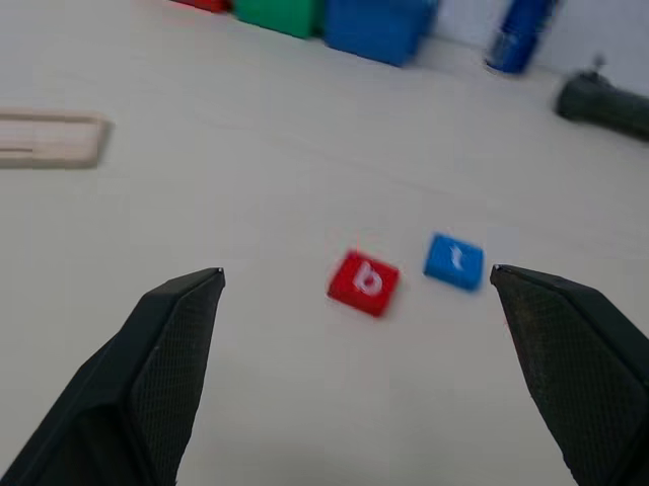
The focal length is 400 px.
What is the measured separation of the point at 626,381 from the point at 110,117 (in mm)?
360

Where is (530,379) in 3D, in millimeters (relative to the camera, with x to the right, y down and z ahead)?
(46, 30, 88)

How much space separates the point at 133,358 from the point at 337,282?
165 millimetres

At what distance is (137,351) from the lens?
63 millimetres

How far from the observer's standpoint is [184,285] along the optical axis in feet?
0.280

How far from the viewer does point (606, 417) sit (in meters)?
0.064

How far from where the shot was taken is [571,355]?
0.240 ft

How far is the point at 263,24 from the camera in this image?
52.9 cm

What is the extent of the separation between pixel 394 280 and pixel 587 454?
0.162 m

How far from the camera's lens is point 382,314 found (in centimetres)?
22.5

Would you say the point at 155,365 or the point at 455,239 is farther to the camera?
the point at 455,239

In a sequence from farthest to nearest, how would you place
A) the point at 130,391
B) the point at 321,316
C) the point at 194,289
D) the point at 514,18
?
the point at 514,18 → the point at 321,316 → the point at 194,289 → the point at 130,391

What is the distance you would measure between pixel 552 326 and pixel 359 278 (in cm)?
14.9

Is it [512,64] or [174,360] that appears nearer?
[174,360]

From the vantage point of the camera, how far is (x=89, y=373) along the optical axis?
61 mm

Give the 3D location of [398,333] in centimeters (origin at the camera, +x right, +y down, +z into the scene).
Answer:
(4.2, 4.9, 21.7)

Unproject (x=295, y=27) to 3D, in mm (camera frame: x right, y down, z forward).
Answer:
(-31, -278, 519)

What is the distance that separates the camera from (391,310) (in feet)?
0.752

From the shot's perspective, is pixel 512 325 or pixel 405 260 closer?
pixel 512 325

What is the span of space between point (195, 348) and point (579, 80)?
0.557 metres

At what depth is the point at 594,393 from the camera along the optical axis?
0.067 m

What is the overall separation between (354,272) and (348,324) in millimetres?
30

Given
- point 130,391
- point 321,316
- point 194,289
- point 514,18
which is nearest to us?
point 130,391
